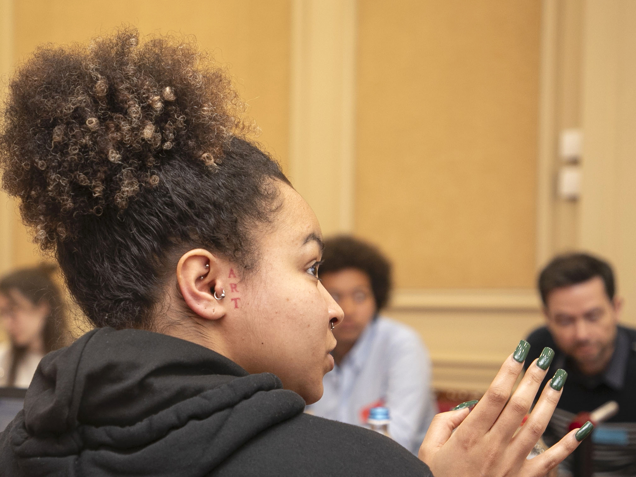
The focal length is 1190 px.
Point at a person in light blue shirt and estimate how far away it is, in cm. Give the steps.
Pixel: (373, 347)
Opposite edges: (343, 235), (411, 451)
Size in pixels = sqrt((411 - 343)^2 + (451 - 235)^2) = 226 px
Physical size: about 58.8 cm
Depth = focal length * physical size / size in pixels = 1190 * 58.8 / 226 = 309.6 cm
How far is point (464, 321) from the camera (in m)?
3.543
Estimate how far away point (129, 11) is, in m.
4.357
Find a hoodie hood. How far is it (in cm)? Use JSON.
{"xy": [126, 430], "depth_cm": 109.1}
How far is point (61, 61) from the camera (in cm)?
127.2
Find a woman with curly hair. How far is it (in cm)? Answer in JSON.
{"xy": [208, 391], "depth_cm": 111.4}
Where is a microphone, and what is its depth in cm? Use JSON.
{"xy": [586, 463], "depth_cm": 214.5}
